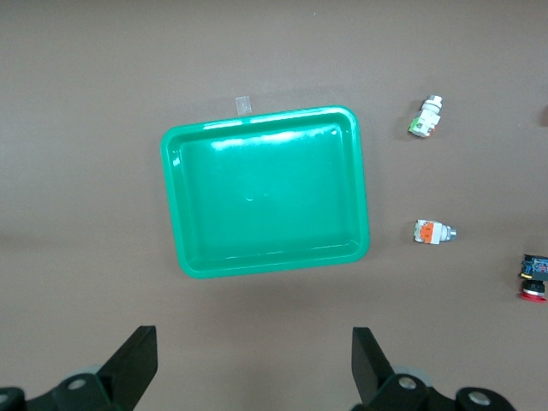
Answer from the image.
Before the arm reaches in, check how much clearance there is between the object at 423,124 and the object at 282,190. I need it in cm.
8.8 cm.
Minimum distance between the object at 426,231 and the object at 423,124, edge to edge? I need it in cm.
14.1 cm.
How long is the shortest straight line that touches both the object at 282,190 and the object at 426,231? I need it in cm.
8.5 cm.
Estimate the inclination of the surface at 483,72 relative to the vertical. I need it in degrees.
90 deg.
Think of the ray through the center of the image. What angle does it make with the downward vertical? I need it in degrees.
8 deg.
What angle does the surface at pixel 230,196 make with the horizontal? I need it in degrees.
1 deg.
